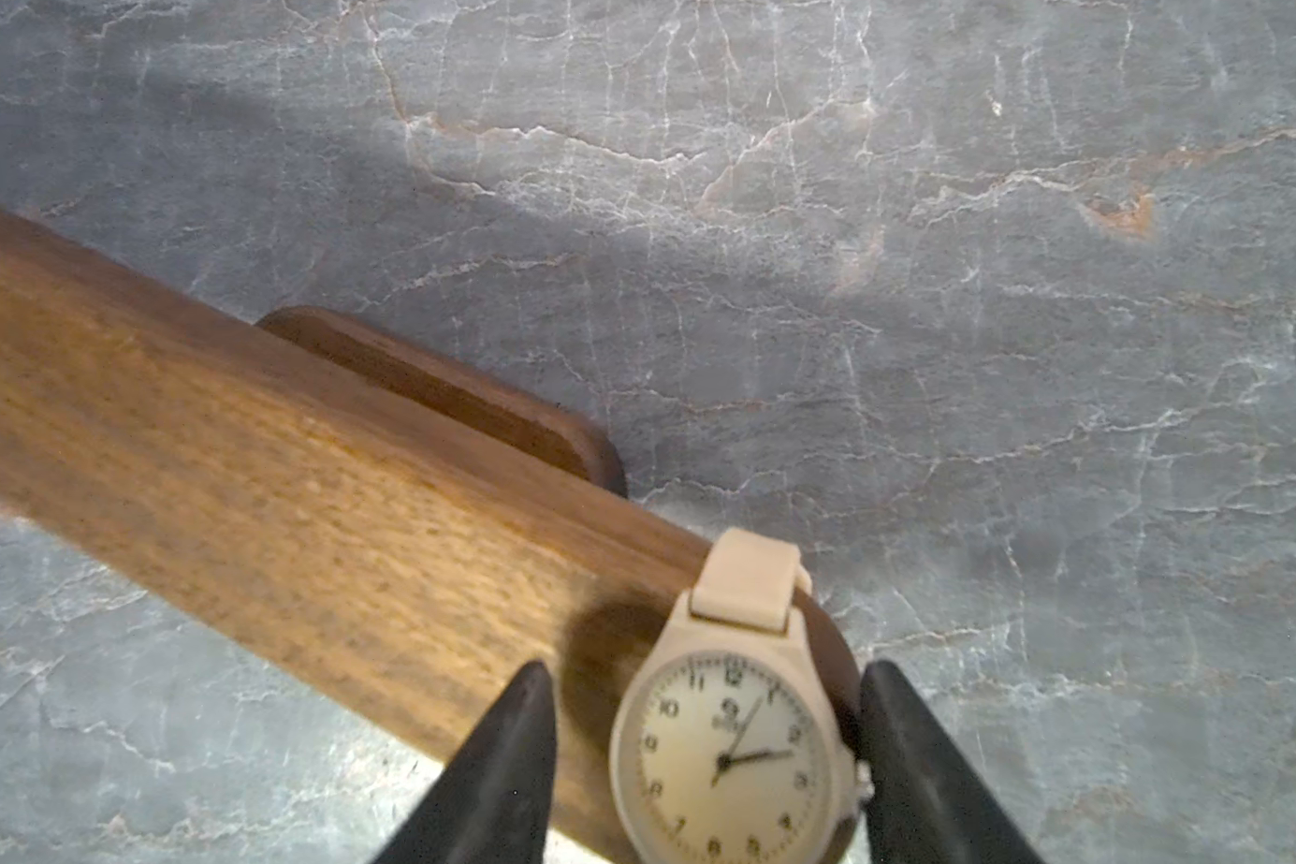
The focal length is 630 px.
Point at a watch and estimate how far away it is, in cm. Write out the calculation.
Position in the image: (729, 755)
Edge pixels: (609, 759), (830, 703)
Apparent size = sqrt((830 - 609)^2 + (759 - 703)^2) = 228 px
Actual size ≈ 2.8 cm
Depth = focal length * actual size / apparent size = 630 * 2.8 / 228 = 7.7 cm
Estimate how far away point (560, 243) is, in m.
0.201
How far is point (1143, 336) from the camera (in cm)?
17.4
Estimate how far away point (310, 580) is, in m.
0.110
